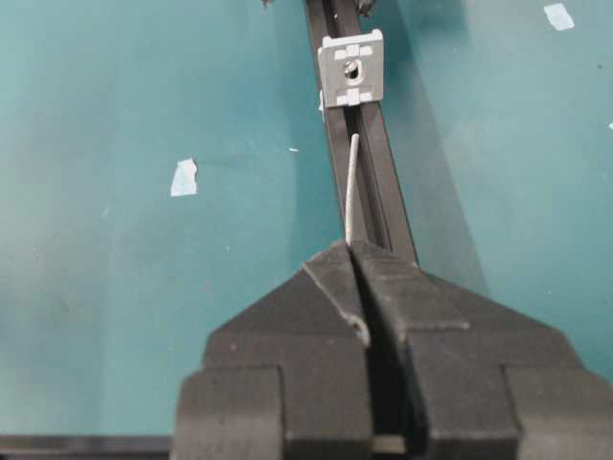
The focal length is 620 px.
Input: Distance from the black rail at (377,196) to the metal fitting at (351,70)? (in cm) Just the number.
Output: 4.5
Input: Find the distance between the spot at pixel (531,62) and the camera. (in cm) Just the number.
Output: 27.9
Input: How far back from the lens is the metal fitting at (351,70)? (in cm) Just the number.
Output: 20.8
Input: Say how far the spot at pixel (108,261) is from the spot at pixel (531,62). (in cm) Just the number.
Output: 20.1
